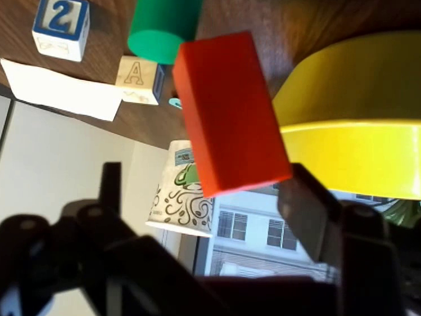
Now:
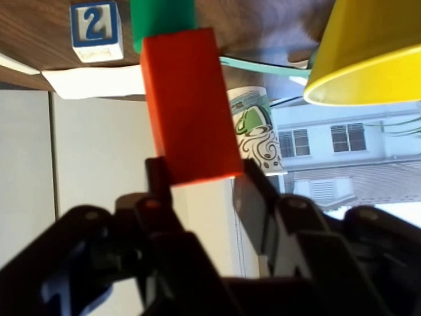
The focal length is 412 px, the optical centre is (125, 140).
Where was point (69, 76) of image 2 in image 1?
[27, 72]
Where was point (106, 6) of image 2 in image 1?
[78, 3]
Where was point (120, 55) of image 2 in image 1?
[78, 57]
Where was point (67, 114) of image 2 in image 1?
[23, 128]
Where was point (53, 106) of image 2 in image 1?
[11, 116]
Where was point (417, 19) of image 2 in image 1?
[356, 98]
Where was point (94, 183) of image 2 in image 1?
[27, 204]
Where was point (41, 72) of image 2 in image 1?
out of view
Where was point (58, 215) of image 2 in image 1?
out of view
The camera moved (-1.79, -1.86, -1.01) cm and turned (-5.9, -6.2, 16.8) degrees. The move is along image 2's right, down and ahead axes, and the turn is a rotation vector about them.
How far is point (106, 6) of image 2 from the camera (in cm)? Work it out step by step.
Same point in image 1: (78, 3)
Lens distortion: small
Without the rotation = (78, 3) rotated by (5.9, 6.2, -16.8) degrees = (76, -30)
Disparity in y = -30 - 6 = -36 px
Pixels from centre = -30 - 140 = -170 px
Depth = (focal length · move down - pixels from centre · move ahead) / disparity = (412 · (-1.86) - (-170) · (-1.01)) / (-36) = (-766.32 - 171.7) / (-36) = -938.02 / (-36) = 26.1 cm
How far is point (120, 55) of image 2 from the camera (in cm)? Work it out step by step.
Same point in image 1: (78, 57)
Lens distortion: small
Without the rotation = (78, 57) rotated by (5.9, 6.2, -16.8) degrees = (93, 24)
Disparity in y = 24 - 55 = -31 px
Pixels from centre = 24 - 140 = -116 px
Depth = (focal length · move down - pixels from centre · move ahead) / disparity = (412 · (-1.86) - (-116) · (-1.01)) / (-31) = (-766.32 - 117.16) / (-31) = -883.48 / (-31) = 28.5 cm
